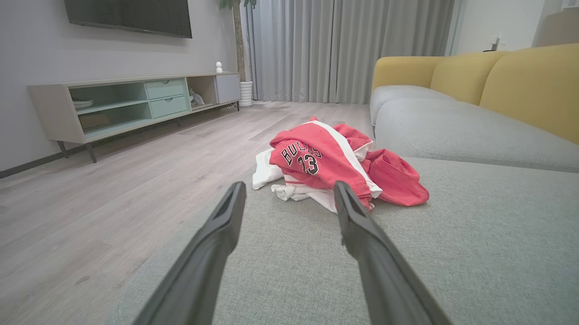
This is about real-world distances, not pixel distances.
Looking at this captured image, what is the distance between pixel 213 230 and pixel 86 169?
1792 millimetres

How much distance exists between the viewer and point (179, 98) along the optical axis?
204.3 cm

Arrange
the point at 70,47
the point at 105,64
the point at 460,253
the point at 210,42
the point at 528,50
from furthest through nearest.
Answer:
the point at 210,42 > the point at 105,64 > the point at 70,47 > the point at 528,50 > the point at 460,253

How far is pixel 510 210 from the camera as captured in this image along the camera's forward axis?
0.273m

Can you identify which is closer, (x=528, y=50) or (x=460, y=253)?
(x=460, y=253)

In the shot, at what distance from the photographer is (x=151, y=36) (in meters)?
2.013

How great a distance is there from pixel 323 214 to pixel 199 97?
260.5 centimetres

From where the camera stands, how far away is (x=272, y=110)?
3.022 meters

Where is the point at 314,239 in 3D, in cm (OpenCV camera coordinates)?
(2.7, 7.7, 25.3)

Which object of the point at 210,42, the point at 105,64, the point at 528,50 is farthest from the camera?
the point at 210,42

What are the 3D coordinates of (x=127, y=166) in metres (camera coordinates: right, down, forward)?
(-1.046, -0.037, 1.391)

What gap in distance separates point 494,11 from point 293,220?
9.099ft

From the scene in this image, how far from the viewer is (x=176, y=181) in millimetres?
1204

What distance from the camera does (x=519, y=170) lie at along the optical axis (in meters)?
0.390

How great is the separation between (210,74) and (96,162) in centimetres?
141.2

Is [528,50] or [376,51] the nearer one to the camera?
[528,50]

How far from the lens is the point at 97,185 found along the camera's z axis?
1165mm

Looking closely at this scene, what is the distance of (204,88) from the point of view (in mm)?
2524

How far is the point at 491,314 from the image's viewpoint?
6.72 inches

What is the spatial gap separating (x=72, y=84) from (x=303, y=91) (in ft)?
9.978

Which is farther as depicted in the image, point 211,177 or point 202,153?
point 202,153

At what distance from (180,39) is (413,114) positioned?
2.511m

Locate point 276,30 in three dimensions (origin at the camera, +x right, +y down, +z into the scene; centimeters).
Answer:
(-21.8, -226.1, 347.0)
